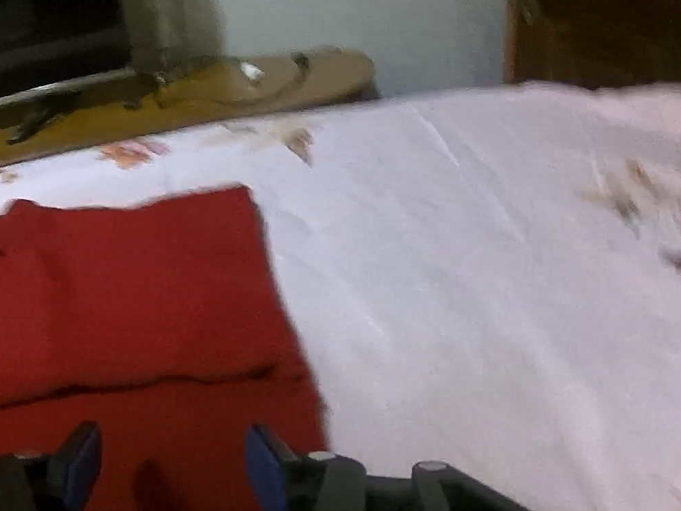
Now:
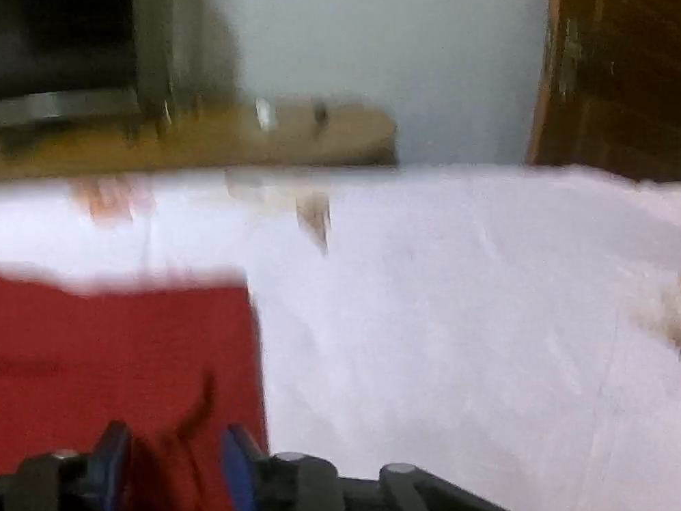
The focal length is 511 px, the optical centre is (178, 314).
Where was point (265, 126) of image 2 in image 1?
[252, 75]
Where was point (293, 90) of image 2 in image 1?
[273, 48]
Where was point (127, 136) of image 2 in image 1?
[129, 108]
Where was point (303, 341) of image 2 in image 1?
[298, 222]
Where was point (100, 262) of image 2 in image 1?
[132, 193]
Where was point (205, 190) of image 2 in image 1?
[207, 133]
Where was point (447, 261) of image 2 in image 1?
[410, 161]
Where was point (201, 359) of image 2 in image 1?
[223, 238]
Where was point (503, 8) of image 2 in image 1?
out of view
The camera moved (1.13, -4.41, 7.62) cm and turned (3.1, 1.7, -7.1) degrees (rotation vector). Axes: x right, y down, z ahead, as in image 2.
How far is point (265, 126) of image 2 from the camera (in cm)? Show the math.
In image 1: (252, 75)
Lens distortion: too large to triangulate
Estimated depth ≈ 82.2 cm
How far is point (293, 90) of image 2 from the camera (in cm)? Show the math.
In image 1: (273, 48)
Lens distortion: too large to triangulate
Estimated depth ≈ 102.2 cm
